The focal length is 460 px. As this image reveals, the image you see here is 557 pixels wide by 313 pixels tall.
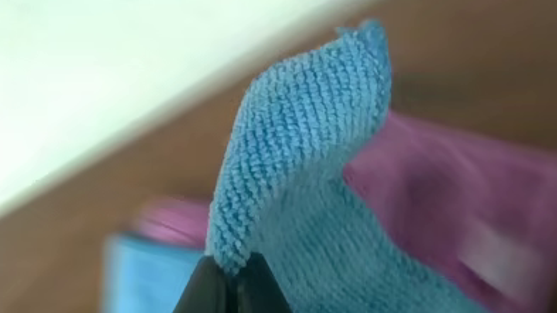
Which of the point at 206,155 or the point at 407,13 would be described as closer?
the point at 407,13

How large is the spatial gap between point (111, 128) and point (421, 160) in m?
0.231

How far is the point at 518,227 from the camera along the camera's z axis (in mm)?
198

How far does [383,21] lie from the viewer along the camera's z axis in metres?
0.278

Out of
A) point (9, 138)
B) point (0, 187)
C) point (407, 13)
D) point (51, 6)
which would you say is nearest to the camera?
point (51, 6)

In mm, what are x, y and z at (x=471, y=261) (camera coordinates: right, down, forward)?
(77, 42, 200)

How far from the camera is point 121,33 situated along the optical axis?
0.273m

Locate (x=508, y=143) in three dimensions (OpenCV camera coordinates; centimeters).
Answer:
(10.1, -0.6, 21.6)

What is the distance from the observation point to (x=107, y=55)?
0.286 meters

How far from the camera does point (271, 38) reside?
0.299m

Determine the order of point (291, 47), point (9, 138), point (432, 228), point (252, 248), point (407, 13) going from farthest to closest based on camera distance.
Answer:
point (9, 138)
point (291, 47)
point (407, 13)
point (432, 228)
point (252, 248)

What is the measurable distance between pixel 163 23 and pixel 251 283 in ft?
0.749

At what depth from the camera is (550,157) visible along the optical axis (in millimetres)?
205

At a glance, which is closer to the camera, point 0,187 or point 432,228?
point 432,228

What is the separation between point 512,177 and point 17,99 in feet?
0.994

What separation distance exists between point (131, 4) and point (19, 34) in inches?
2.91

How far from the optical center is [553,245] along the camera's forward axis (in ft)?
0.627

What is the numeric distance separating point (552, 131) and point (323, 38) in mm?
137

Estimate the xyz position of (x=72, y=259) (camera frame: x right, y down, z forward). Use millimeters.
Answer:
(-154, 78, 336)

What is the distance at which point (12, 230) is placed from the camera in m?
0.397

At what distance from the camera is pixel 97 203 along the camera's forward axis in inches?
13.74

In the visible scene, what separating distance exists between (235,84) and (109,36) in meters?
0.092

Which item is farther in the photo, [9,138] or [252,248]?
[9,138]
